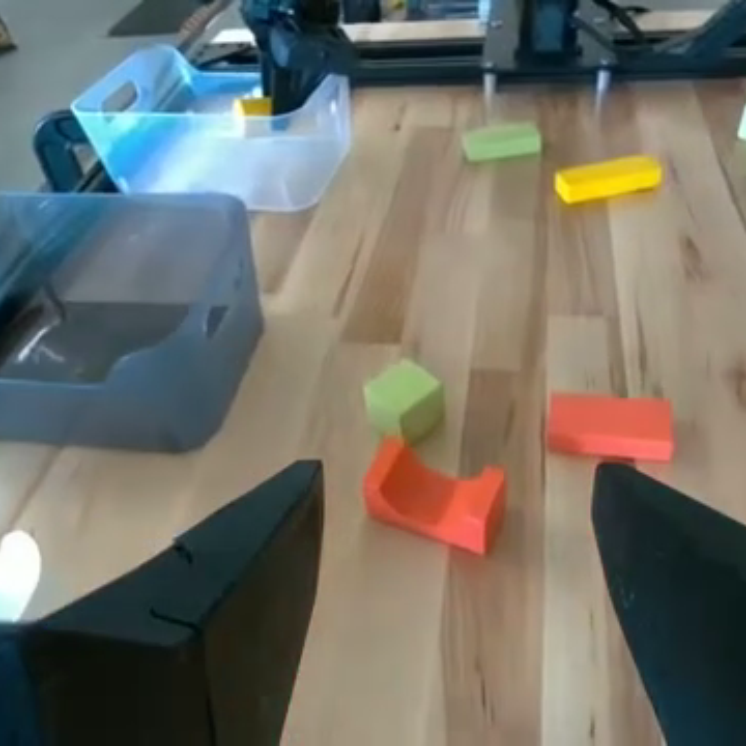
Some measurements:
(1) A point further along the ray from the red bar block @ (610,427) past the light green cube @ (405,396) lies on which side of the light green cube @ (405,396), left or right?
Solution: left
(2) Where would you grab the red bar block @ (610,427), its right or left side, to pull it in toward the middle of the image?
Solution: left
